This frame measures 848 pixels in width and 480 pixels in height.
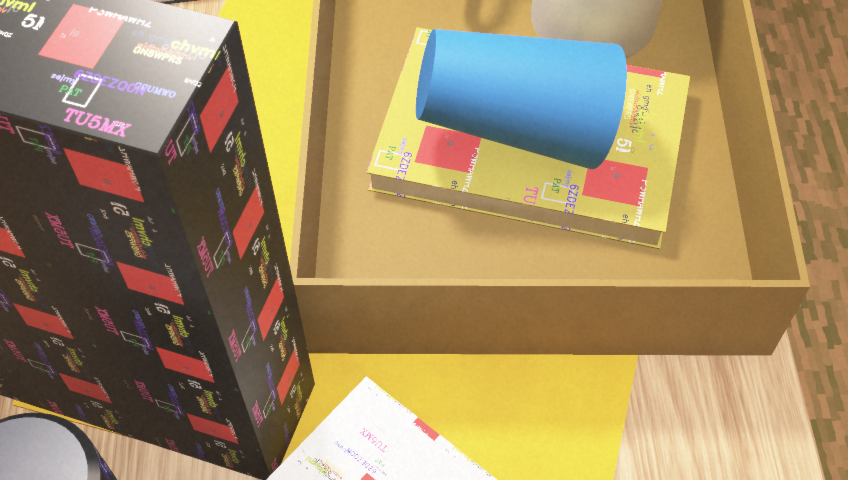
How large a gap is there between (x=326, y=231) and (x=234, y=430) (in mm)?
165

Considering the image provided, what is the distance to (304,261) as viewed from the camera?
0.58 meters

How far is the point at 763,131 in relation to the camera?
60.9 cm

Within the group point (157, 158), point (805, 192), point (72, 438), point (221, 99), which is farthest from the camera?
point (805, 192)

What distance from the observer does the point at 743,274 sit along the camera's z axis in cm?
63.2

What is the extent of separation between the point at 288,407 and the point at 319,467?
1.51 inches

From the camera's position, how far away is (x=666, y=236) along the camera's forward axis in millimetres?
646

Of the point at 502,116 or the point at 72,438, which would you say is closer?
the point at 72,438

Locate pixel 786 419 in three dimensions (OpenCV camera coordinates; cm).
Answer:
(19.5, 9.6, 58.8)

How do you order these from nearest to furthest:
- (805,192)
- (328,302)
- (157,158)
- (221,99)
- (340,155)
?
(157,158) < (221,99) < (328,302) < (340,155) < (805,192)

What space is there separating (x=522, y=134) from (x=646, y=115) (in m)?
0.11

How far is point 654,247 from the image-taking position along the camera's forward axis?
2.104 ft

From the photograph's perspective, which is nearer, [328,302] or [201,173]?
[201,173]

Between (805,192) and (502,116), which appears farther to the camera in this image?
(805,192)

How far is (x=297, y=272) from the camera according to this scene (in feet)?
1.81

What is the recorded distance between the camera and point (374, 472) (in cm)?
53.4

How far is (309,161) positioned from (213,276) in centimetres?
20.6

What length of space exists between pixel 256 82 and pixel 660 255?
0.931 ft

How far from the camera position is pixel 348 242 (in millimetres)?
646

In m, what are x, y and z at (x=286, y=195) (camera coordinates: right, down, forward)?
(-0.084, -0.027, 0.669)

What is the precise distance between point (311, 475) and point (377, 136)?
23.9cm

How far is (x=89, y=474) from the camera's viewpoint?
0.45m

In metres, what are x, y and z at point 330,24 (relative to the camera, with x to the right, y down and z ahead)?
(-0.061, -0.141, 0.718)
